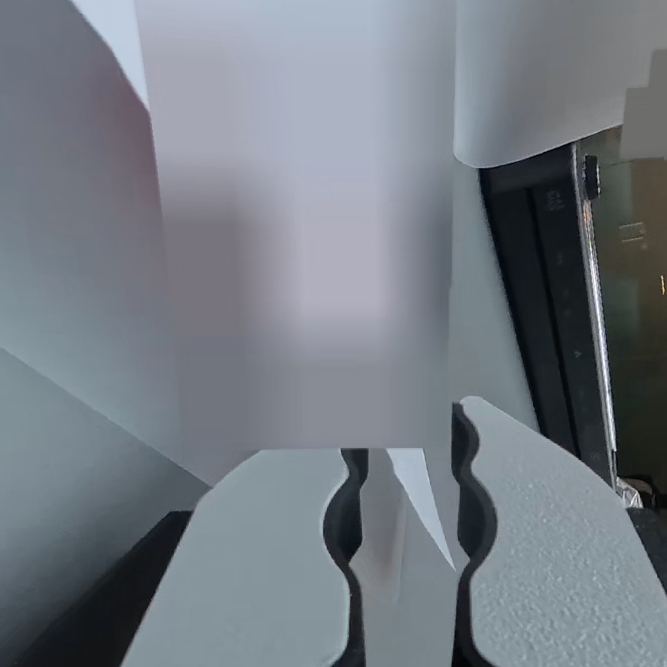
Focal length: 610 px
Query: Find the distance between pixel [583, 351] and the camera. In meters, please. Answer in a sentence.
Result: Pixel [583, 351] appears at a camera distance of 0.517 meters.
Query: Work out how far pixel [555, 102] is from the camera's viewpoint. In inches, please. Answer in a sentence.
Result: Pixel [555, 102] is at a depth of 11.7 inches.
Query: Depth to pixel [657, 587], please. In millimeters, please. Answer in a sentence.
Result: From where the picture was taken, pixel [657, 587] is about 70 millimeters away.
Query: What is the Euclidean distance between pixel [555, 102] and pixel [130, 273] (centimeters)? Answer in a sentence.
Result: The real-world distance between pixel [555, 102] and pixel [130, 273] is approximately 24.0 centimeters.
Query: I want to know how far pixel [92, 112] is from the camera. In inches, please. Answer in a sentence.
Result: The camera sees pixel [92, 112] at a depth of 5.2 inches.
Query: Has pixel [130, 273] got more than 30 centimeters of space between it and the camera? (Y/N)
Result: N
